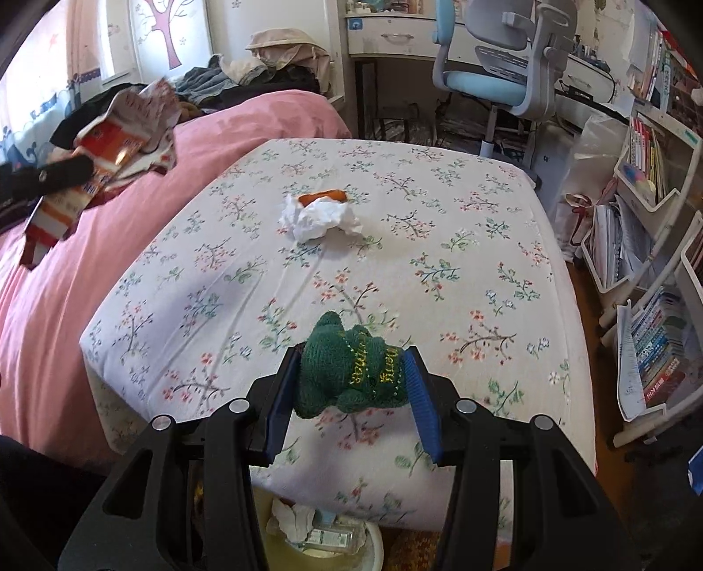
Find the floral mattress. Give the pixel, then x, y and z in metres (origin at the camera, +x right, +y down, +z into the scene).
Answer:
(440, 245), at (0.087, -0.039, 0.255)

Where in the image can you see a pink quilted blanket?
(51, 281)

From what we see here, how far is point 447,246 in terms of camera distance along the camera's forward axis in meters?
0.25

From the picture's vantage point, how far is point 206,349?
0.612 ft

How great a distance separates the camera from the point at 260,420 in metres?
0.07

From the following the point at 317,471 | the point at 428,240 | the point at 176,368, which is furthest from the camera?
the point at 428,240

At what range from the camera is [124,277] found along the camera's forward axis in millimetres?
243

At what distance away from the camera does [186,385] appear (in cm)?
16.5

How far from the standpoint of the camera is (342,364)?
0.10m

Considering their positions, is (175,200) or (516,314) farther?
(175,200)

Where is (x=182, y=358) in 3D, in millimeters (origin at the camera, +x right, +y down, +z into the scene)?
(-134, 58, 180)

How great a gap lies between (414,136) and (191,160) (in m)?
1.21

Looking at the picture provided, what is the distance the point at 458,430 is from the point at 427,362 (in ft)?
0.37

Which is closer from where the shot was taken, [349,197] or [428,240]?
[428,240]

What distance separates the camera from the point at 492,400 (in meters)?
0.15

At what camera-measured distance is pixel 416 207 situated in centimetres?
29.9

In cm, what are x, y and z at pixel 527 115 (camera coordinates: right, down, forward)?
(48.8, -47.0, 52.2)

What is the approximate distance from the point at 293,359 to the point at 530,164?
133.1 cm

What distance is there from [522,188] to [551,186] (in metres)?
0.71
